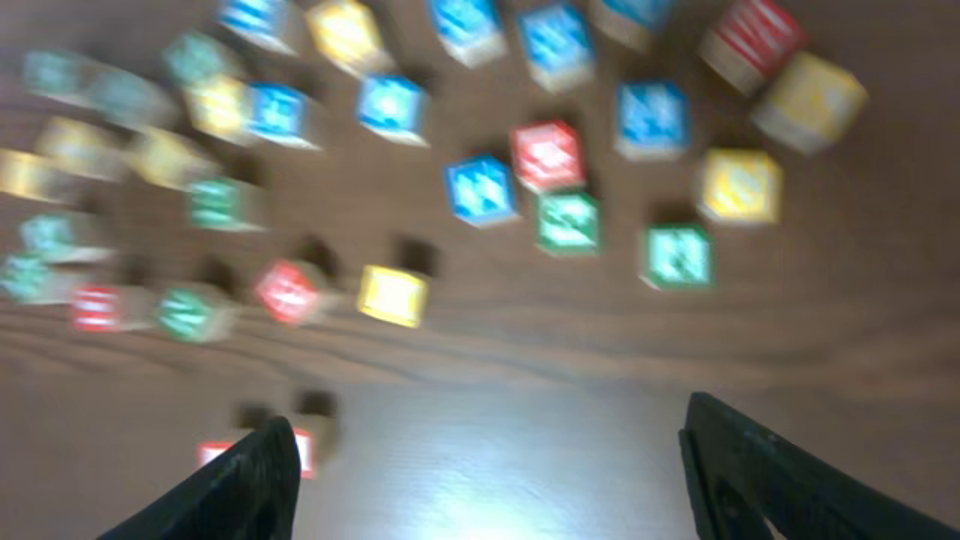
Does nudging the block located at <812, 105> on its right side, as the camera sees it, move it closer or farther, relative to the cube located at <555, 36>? closer
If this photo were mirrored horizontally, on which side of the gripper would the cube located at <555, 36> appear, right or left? left
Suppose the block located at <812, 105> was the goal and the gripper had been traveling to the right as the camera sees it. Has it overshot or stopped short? stopped short
